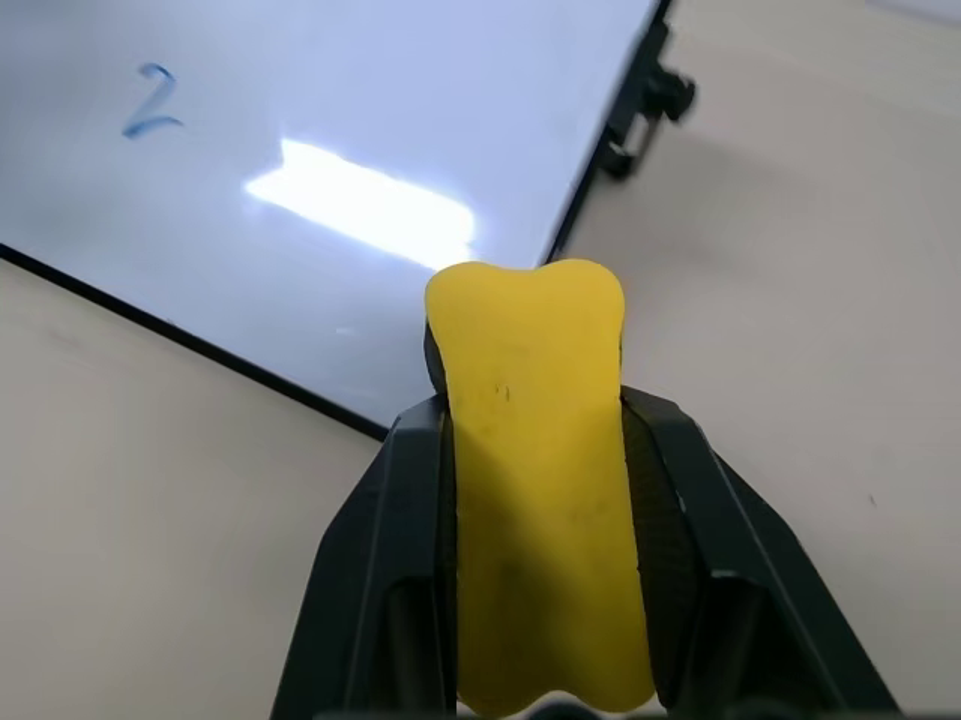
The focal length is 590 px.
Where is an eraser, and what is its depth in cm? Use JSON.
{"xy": [533, 480], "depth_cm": 8.3}
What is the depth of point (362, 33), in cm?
18.7
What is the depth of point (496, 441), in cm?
8.5
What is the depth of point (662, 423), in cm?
7.9
